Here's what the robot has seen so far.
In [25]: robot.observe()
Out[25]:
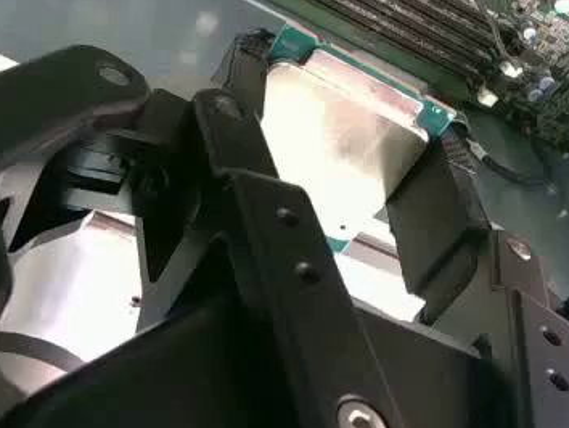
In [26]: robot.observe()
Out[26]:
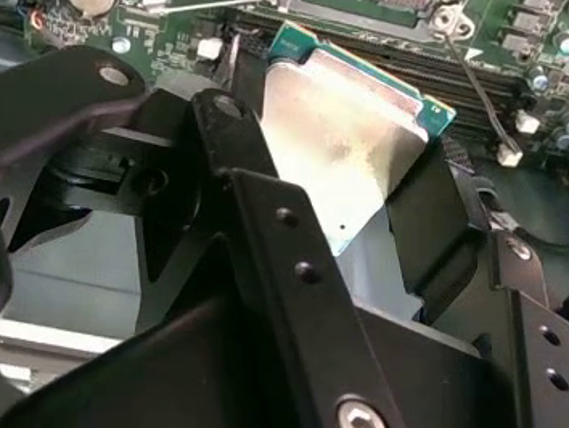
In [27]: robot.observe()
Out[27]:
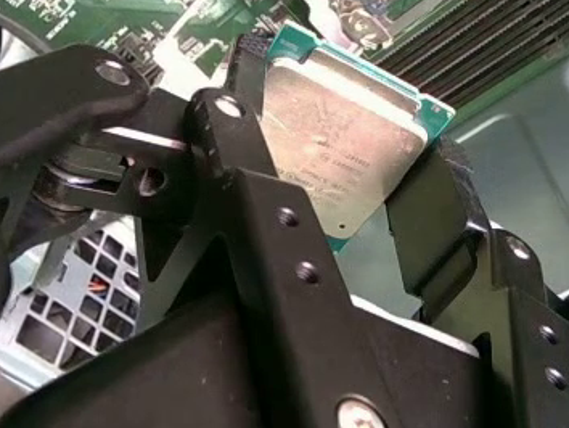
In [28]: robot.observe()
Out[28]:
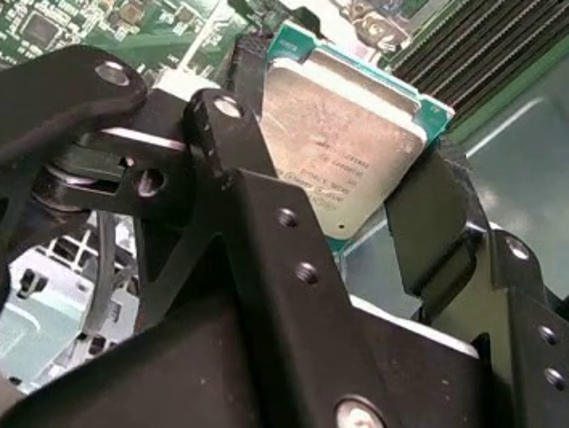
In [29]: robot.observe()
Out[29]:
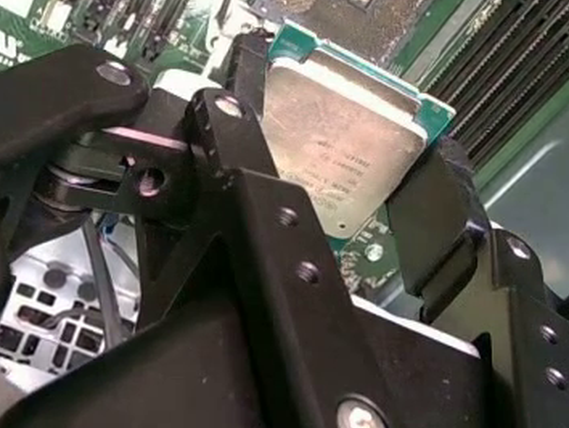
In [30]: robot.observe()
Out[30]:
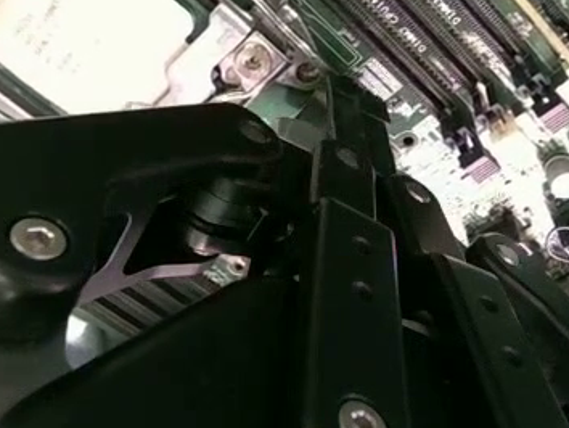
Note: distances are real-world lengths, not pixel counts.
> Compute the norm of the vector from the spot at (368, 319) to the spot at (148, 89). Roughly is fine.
9 centimetres
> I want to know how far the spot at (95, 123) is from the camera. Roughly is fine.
10 centimetres
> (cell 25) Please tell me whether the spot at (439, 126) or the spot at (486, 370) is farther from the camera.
the spot at (439, 126)
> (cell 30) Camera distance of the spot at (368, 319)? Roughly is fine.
8 centimetres
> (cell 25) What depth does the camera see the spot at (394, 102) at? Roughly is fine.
15 centimetres
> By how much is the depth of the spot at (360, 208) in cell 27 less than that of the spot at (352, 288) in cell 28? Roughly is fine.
13 centimetres
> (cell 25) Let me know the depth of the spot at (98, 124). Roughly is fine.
10 centimetres
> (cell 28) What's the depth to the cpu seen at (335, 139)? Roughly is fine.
15 centimetres
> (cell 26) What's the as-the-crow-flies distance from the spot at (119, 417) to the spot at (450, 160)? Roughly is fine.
10 centimetres
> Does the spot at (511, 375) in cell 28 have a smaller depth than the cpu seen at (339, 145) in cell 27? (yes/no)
yes
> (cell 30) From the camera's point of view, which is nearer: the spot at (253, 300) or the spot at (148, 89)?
the spot at (253, 300)
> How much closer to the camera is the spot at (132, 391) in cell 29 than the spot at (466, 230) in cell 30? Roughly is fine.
12 centimetres
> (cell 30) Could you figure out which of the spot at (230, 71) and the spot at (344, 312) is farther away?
the spot at (230, 71)
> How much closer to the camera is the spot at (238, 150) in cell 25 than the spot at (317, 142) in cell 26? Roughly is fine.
4 centimetres
